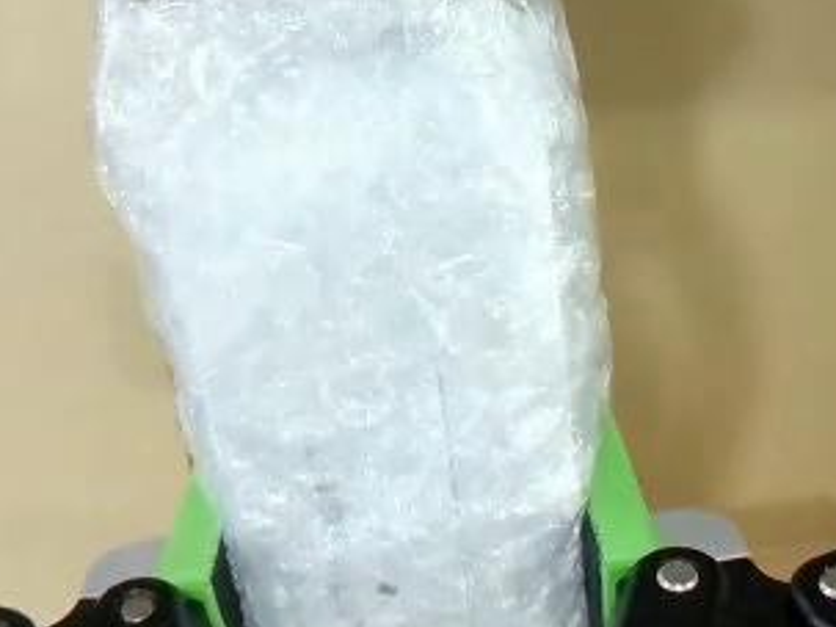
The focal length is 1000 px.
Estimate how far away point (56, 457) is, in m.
0.242
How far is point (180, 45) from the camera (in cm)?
10.6
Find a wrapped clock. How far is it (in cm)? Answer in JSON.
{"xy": [343, 305], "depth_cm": 11.2}
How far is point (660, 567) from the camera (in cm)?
10.5
